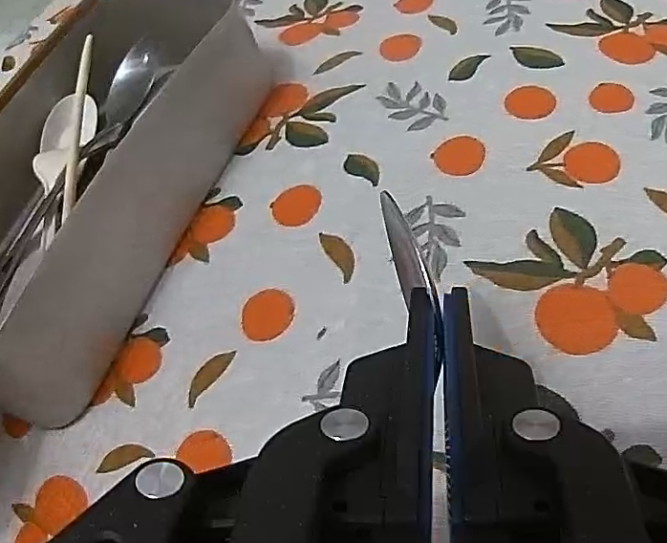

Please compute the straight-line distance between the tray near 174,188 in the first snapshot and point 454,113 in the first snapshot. Roughly 121 mm.
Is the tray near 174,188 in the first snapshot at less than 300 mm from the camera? Yes
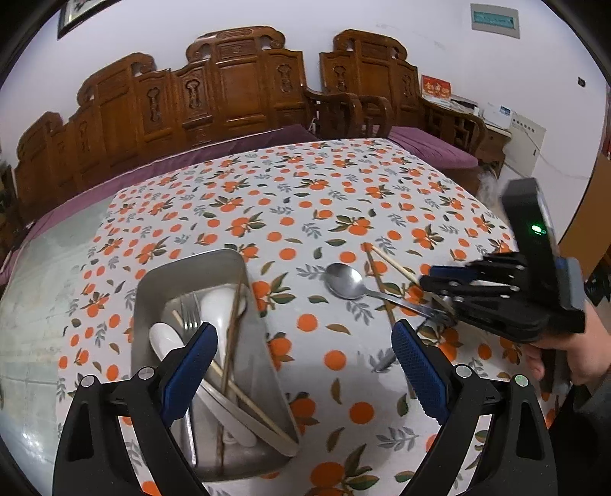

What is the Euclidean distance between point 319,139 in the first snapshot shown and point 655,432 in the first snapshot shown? Around 179 mm, point to point.
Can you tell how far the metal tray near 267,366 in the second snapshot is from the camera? About 200 mm.
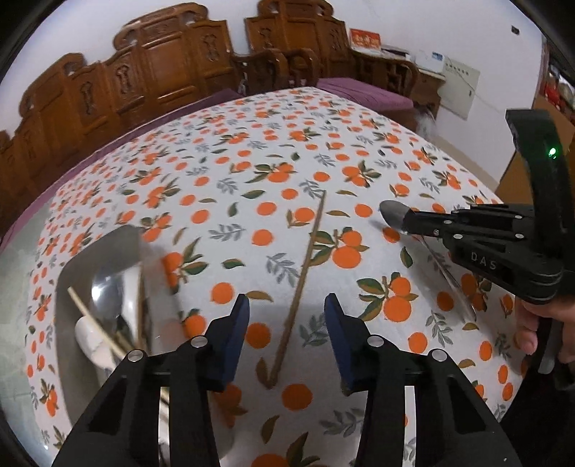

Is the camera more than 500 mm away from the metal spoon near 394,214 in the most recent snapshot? No
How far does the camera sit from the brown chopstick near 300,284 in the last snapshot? About 187 mm.
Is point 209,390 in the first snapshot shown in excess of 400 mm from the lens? No
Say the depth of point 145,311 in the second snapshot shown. It's about 199 mm away.
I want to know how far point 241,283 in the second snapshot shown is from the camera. It's 249 mm away.
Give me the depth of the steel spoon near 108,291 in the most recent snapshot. Roughly 152 mm.
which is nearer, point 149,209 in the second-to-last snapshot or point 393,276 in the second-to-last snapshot The nearer one is point 393,276 in the second-to-last snapshot.
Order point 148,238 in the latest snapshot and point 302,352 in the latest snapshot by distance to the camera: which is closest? The closer one is point 302,352 in the latest snapshot.
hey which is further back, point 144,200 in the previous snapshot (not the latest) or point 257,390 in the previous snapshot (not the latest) Farther: point 144,200 in the previous snapshot (not the latest)
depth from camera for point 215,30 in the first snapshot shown The depth is 232 mm.
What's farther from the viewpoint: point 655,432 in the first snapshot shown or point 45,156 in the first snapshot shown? point 45,156 in the first snapshot shown
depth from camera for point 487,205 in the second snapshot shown The depth is 1327 mm.
